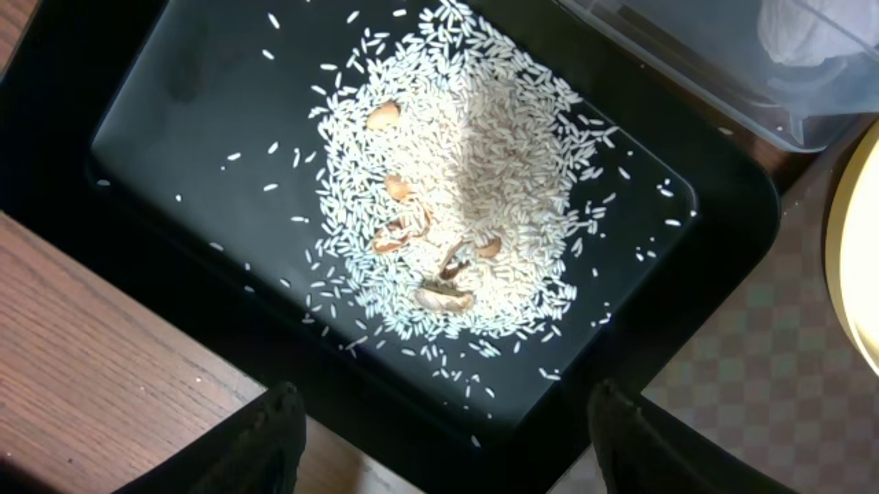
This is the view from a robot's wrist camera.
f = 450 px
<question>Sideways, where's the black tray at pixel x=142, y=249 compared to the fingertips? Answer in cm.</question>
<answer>Left 13.7 cm.</answer>
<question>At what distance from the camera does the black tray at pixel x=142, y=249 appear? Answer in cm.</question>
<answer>20.2 cm.</answer>
